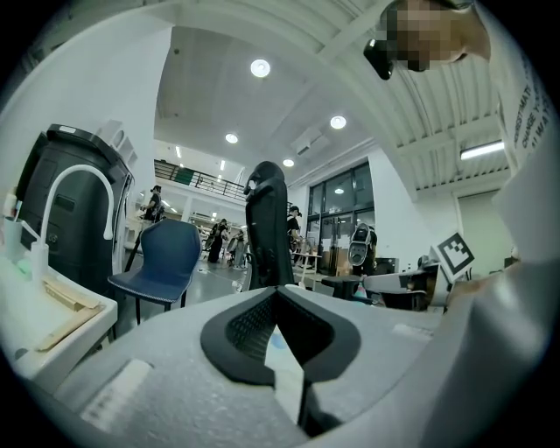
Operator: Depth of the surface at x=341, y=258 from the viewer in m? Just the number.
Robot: 4.47
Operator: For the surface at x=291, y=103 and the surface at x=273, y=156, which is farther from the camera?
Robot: surface at x=273, y=156
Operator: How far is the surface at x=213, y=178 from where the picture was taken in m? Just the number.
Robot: 5.35
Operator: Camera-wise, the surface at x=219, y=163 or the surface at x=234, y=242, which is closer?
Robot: surface at x=234, y=242
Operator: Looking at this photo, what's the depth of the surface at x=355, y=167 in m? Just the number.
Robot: 4.67
